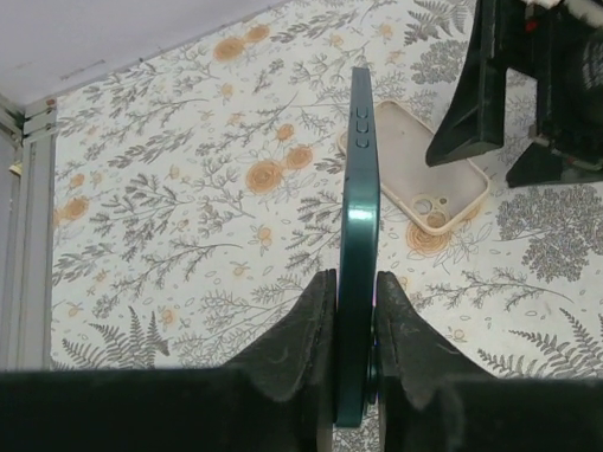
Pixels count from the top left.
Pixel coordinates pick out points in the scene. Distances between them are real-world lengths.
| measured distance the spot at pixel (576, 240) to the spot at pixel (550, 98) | 15.6cm |
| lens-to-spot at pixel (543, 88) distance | 29.4cm |
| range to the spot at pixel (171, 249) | 52.8cm |
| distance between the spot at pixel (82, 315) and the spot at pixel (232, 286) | 15.9cm |
